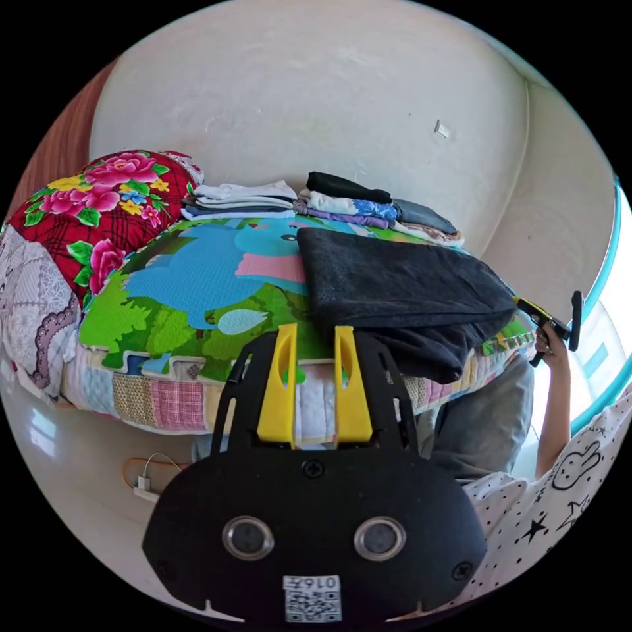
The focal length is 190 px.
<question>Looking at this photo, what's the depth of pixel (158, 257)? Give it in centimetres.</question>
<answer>35.4 centimetres</answer>
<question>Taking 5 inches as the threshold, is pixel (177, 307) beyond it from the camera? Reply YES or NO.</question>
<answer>YES</answer>
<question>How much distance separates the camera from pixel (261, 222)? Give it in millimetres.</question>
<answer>621 millimetres</answer>
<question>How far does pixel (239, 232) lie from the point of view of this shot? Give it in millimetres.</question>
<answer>529 millimetres</answer>
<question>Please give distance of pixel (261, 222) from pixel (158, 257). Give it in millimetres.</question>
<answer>391 millimetres</answer>
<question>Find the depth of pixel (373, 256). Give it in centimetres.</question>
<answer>44.6 centimetres</answer>
